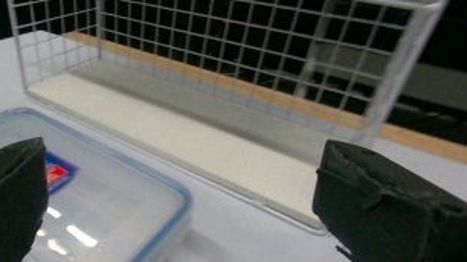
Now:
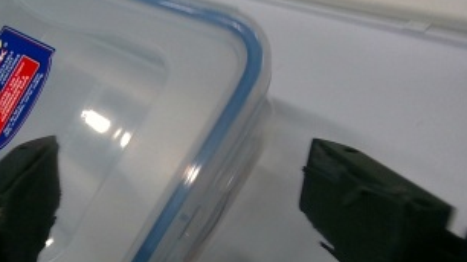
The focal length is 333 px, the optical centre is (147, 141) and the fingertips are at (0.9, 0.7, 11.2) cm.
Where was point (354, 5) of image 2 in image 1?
[227, 183]
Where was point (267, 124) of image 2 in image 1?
[178, 250]
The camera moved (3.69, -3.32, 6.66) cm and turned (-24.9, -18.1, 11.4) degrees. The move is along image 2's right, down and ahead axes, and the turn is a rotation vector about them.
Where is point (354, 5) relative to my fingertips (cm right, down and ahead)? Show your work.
Match in image 1: (227, 183)
Lens distortion: small
Without the rotation = (227, 183) rotated by (24.9, 18.1, -11.4) degrees = (354, -4)
Disparity in y = -4 - 5 = -9 px, too small to triangulate
Depth ≈ 19.8 cm
Right of the camera ≈ 12.5 cm
Down from the camera ≈ -8.2 cm
Offset = (right, down, depth) - fingertips = (12.5, -8.2, 19.8) - (0.9, 0.7, 11.2) = (11.6, -8.9, 8.6) cm
Would the fingertips close on that exact spot? no
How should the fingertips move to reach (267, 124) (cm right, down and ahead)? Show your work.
Match in image 1: (178, 250)
Lens distortion: small
Without the rotation = (178, 250) rotated by (24.9, 18.1, -11.4) degrees = (296, 84)
Disparity in y = 84 - 124 = -40 px
Pixels from centre = 84 - 141 = -57 px
Depth = (focal length · move down - pixels from centre · move ahead) / disparity = (333 · (-3.32) - (-57) · 6.66) / (-40) = (-1105.56 - (-379.62)) / (-40) = -725.94 / (-40) = 18.1 cm
Right of the camera = (x - centre x) · depth / focal length = (267 - 147) · 18.1 / 333 = 6.5 cm
Down from the camera = (y - centre y) · depth / focal length = (124 - 141) · 18.1 / 333 = -0.9 cm
Offset = (right, down, depth) - fingertips = (6.5, -0.9, 18.1) - (0.9, 0.7, 11.2) = (5.6, -1.6, 6.9) cm
Would the fingertips close on that exact spot? no
